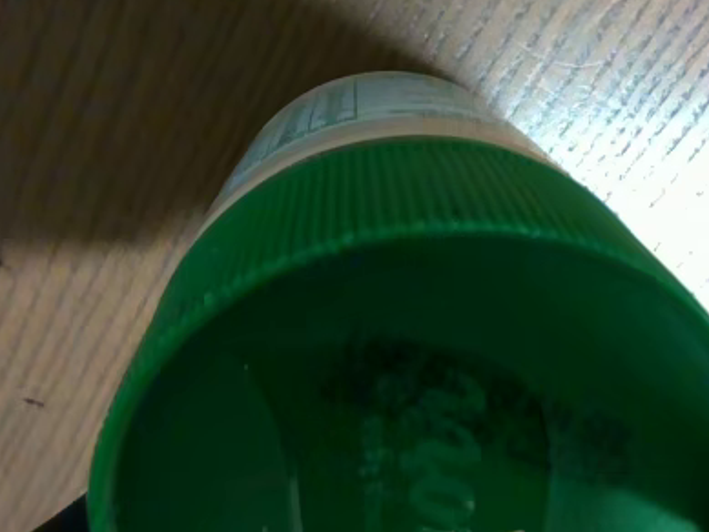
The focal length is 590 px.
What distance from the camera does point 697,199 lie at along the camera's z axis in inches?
5.23

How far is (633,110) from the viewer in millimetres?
124

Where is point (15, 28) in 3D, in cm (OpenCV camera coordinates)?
(-6.5, -4.6, 11.9)

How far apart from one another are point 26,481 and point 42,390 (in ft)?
0.100

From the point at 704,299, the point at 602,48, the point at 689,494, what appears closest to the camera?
the point at 689,494

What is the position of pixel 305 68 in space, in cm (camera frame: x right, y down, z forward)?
(-1.0, -4.1, 12.2)

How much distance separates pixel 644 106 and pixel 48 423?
0.163 metres

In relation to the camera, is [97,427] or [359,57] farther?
[97,427]

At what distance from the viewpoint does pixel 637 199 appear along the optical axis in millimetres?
133

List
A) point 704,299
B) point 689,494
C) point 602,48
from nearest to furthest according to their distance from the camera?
point 689,494, point 602,48, point 704,299

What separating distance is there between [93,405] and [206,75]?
0.089m

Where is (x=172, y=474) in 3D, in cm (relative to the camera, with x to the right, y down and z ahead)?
(-1.9, 2.2, 6.5)

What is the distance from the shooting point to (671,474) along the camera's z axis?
0.066 m

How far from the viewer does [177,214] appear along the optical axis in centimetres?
13.5

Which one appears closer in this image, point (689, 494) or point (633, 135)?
point (689, 494)

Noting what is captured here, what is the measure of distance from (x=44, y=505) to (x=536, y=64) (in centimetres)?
17.0

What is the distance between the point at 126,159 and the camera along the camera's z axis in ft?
0.426

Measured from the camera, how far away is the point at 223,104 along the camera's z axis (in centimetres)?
12.5

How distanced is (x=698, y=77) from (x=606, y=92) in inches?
0.83

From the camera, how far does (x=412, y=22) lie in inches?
4.62

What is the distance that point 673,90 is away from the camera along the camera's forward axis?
0.401ft

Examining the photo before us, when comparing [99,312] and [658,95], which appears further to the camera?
[99,312]
